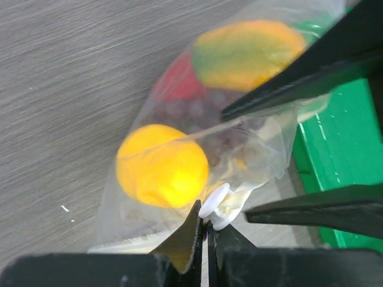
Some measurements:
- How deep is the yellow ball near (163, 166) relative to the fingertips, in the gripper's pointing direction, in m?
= 0.056
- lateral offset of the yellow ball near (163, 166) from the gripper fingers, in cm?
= left: 3.5
